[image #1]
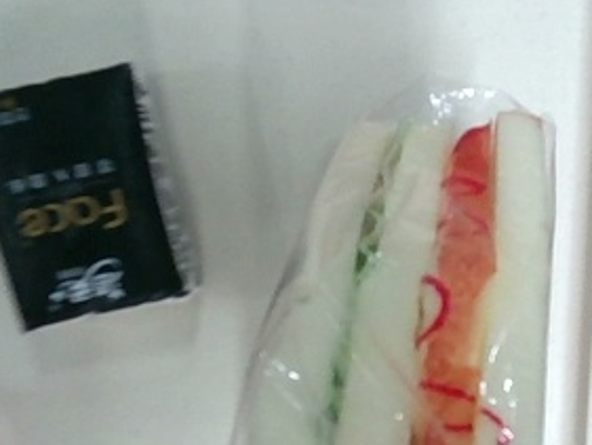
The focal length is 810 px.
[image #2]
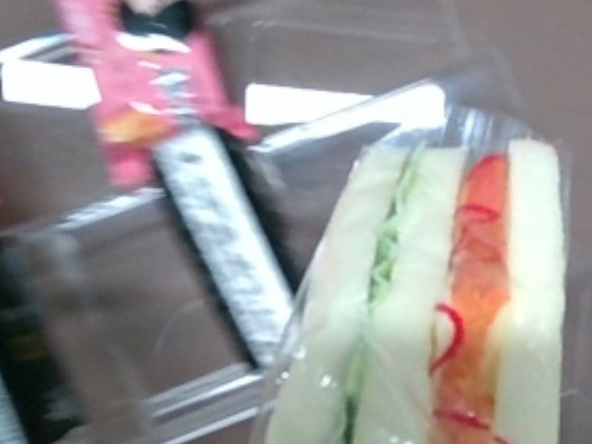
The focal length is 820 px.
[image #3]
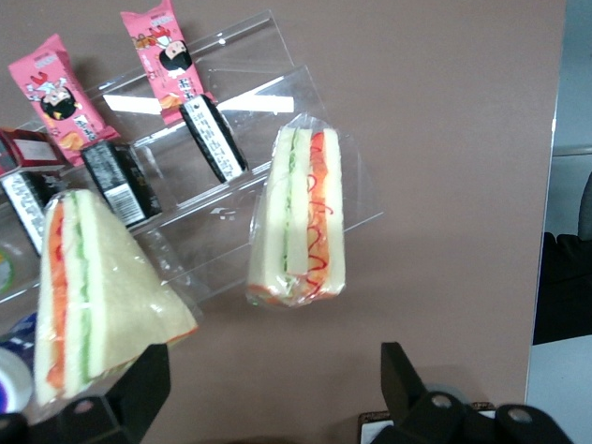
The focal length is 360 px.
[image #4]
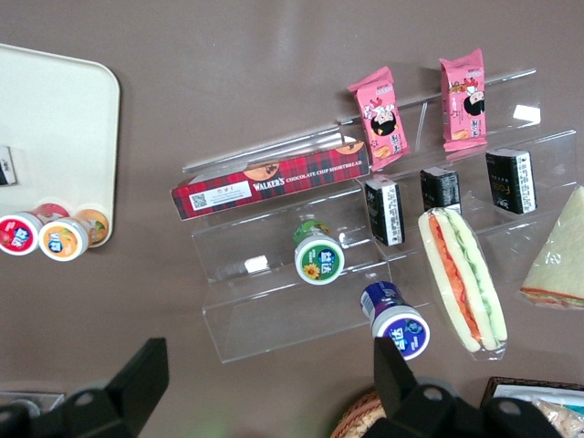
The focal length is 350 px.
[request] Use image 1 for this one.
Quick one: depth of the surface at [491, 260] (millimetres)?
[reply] 120
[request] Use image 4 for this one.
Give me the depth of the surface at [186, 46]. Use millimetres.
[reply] 479
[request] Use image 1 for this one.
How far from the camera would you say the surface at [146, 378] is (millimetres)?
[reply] 284
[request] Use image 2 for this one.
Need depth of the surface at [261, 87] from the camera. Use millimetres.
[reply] 396
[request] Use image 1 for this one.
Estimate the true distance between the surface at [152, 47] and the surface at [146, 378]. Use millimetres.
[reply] 110
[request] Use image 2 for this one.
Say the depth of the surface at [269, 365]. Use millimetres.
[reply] 248
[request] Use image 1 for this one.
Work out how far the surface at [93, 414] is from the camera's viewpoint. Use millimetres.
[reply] 286
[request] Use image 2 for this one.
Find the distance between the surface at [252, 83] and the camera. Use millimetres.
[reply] 397
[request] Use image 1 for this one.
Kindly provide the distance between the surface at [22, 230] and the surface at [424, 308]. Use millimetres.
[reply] 172
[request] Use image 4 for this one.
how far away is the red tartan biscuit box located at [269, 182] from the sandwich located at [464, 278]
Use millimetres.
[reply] 237
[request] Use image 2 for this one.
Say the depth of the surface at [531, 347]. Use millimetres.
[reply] 116
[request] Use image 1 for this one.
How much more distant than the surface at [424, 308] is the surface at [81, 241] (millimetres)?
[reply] 138
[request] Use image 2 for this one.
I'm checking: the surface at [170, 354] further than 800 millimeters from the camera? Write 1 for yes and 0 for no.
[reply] 0
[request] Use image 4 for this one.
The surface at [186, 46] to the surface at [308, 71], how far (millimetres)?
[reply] 172
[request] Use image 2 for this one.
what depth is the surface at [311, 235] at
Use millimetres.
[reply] 391
